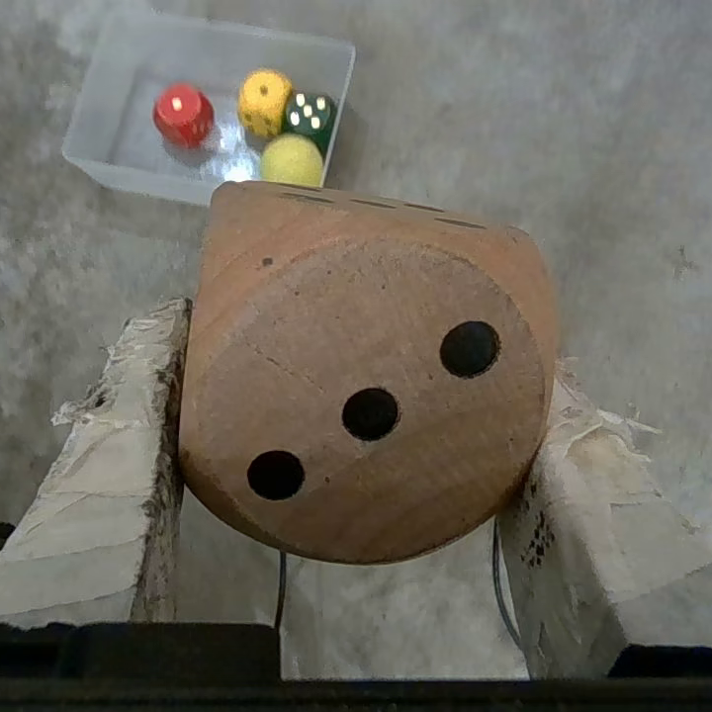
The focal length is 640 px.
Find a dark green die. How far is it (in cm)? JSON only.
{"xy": [309, 110], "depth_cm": 63.8}
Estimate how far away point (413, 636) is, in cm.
58.5
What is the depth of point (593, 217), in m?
0.645
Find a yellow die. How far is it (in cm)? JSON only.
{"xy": [264, 90], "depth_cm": 64.7}
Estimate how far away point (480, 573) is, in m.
0.591
